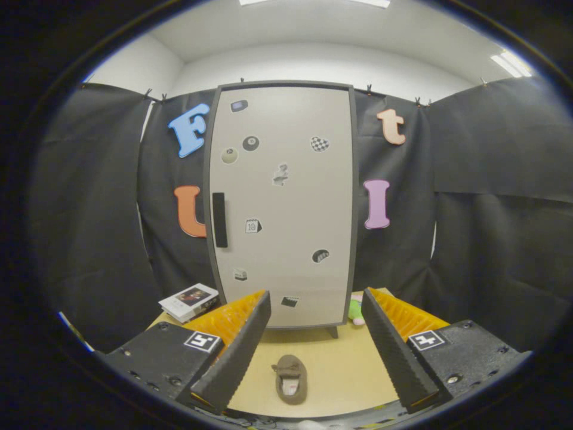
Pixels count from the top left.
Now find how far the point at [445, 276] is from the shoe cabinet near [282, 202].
1097 millimetres.
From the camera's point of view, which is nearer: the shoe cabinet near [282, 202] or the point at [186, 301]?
The shoe cabinet near [282, 202].
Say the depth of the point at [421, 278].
977 millimetres.
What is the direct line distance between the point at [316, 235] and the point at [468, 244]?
877 millimetres.
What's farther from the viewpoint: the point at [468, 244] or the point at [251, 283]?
The point at [468, 244].
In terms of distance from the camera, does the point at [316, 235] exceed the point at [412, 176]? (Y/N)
N.
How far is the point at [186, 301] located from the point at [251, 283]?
413 millimetres.
